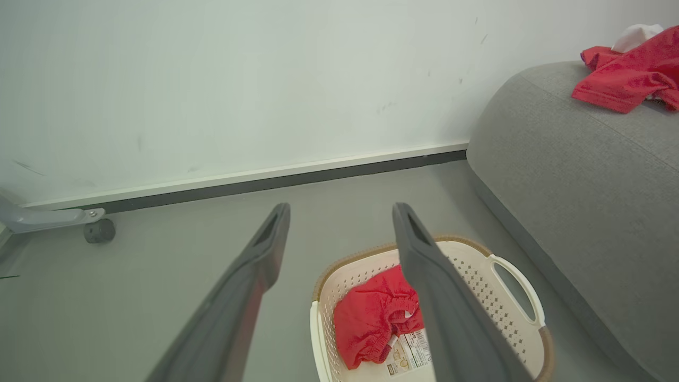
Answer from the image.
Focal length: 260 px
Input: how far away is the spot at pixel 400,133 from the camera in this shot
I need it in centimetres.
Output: 68.9 cm from the camera.
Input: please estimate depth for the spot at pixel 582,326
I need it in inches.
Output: Somewhere near 17.0 in.
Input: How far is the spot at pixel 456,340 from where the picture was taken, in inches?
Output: 2.4 in from the camera.
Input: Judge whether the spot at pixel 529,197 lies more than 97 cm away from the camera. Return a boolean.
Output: False
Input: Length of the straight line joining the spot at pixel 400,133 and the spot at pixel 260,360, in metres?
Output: Around 0.603 m.
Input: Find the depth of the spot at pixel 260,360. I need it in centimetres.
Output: Close to 43.6 cm.
